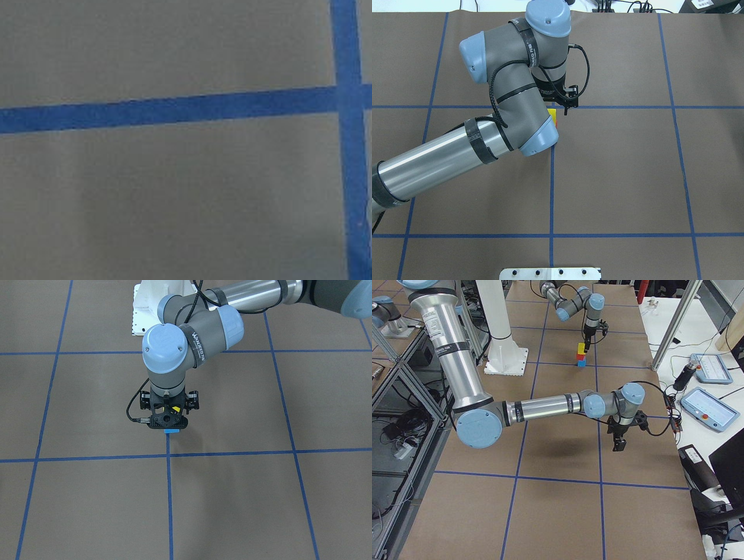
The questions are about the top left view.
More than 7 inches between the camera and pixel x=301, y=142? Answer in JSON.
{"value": true}
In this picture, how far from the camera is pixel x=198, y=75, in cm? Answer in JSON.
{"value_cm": 26.4}
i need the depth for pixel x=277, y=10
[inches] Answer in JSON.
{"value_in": 10.1}
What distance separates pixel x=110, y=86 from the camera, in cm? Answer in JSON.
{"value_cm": 27.0}
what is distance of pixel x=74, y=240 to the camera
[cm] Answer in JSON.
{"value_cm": 28.0}
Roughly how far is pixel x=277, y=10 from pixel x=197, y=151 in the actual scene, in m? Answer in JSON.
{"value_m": 0.063}
